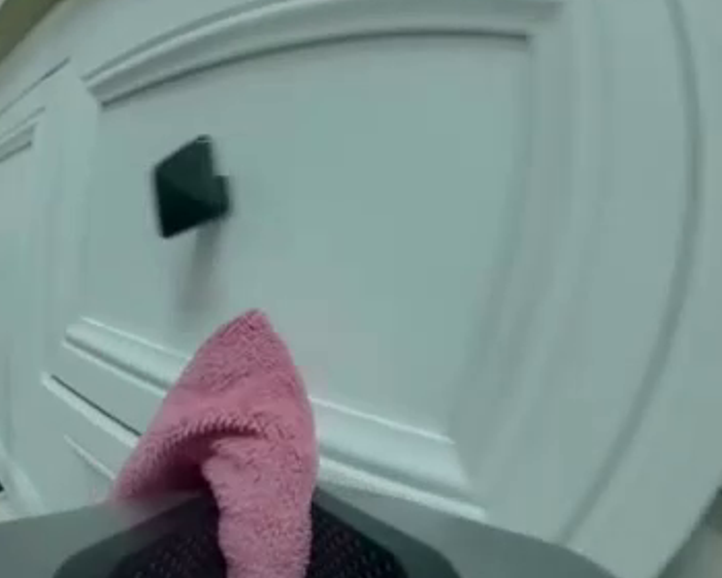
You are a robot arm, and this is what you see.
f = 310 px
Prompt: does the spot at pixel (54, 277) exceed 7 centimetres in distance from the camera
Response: yes

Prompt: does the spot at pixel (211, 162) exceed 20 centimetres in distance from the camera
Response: no

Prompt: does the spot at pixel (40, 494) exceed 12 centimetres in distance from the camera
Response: yes

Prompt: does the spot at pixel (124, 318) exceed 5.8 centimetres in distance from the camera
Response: yes

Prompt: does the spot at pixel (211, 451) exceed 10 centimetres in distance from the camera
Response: no

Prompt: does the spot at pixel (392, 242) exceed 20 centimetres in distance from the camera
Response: no

